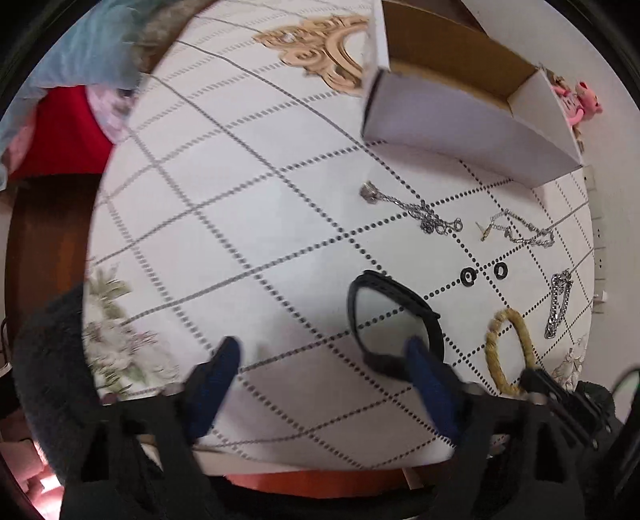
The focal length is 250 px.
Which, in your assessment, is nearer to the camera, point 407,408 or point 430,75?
point 430,75

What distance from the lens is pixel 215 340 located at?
0.14 m

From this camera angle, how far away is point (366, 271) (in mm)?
151

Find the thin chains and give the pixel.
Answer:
(424,214)

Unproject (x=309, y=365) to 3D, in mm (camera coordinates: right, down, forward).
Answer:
(-8, 59, 148)

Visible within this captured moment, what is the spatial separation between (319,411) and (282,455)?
0.167 ft

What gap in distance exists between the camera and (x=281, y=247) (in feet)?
0.49

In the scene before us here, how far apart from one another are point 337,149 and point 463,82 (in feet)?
0.31

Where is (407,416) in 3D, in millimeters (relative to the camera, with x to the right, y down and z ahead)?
(63, 107, 150)

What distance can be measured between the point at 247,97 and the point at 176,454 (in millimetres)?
216

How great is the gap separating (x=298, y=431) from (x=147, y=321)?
13.2cm

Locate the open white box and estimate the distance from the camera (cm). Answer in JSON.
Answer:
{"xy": [460, 100], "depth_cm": 9.4}

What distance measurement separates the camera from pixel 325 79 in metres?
0.15

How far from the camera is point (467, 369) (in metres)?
0.15

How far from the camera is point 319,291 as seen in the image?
0.15 m

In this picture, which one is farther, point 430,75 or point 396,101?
point 396,101

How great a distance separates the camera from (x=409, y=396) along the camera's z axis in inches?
5.93

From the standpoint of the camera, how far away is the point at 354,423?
0.15m

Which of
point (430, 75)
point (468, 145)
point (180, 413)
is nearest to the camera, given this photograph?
point (180, 413)

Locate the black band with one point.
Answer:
(394, 316)
